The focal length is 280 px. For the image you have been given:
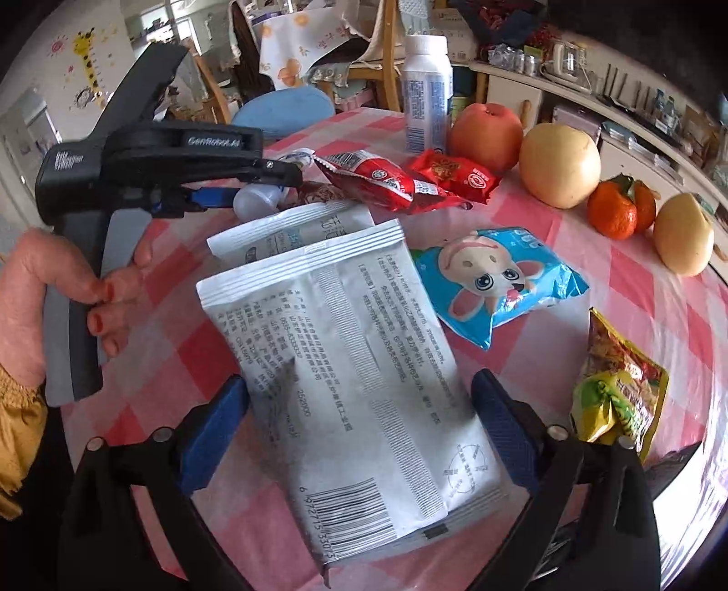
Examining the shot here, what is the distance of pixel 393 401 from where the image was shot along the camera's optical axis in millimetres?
100

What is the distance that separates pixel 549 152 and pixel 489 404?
20.4cm

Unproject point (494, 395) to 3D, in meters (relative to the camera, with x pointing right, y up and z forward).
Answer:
(0.049, -0.036, 0.088)

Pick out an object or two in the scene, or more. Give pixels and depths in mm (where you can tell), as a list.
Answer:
- large silver foil pouch [346, 364]: 105 mm
- yellow-green packet [618, 391]
- blue cartoon packet [495, 277]: 123 mm

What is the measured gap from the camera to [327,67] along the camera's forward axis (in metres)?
1.016

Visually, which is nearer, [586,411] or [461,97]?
[586,411]

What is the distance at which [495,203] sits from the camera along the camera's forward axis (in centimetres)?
20.8

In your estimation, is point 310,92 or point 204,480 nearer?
point 204,480

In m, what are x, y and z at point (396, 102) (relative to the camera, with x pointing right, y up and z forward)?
(0.171, 0.912, 1.067)

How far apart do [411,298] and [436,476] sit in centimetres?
7.4

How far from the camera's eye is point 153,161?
0.288ft

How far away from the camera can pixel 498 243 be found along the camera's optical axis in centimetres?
14.3

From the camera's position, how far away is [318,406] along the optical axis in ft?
0.313

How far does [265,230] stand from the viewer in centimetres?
14.8

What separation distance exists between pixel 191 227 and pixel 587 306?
351 millimetres

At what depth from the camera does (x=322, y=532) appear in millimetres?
72

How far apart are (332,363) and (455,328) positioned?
0.059m

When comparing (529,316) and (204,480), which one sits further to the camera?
(529,316)
